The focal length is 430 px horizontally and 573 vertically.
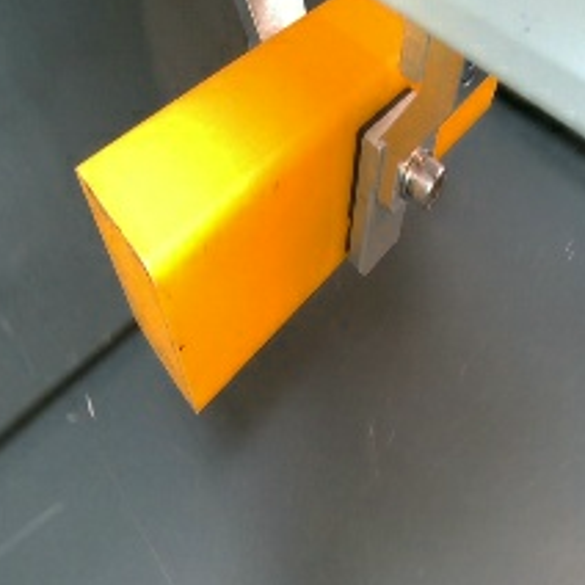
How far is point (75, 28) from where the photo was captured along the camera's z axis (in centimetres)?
16.0

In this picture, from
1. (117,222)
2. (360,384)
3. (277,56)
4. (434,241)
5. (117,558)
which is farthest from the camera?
(434,241)

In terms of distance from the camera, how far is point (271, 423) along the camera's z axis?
0.537 feet

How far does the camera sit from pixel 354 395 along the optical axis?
16.9 centimetres

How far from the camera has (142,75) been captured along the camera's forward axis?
173 millimetres

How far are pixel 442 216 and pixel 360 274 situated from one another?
0.169ft

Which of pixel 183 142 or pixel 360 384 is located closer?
pixel 183 142

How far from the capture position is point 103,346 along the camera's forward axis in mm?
171

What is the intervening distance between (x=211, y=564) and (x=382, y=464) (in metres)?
0.064

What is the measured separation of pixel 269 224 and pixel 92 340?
9.8 centimetres

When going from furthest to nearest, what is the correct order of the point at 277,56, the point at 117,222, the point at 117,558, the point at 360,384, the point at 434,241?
1. the point at 434,241
2. the point at 360,384
3. the point at 117,558
4. the point at 277,56
5. the point at 117,222

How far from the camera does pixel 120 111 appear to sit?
169 mm

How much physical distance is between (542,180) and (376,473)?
0.502 ft

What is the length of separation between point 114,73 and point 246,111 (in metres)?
0.087

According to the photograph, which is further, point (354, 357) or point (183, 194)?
point (354, 357)

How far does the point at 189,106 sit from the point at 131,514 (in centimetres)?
10.5

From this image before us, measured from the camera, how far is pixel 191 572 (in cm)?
14.1

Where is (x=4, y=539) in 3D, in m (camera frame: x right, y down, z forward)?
(-0.097, 0.062, 0.146)

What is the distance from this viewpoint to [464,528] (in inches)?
5.75

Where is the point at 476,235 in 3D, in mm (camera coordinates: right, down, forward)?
(88, -20, 206)

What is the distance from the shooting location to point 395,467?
0.512 feet

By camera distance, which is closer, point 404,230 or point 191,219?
point 191,219

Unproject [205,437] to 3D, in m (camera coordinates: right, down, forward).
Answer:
(-0.032, 0.040, 0.162)
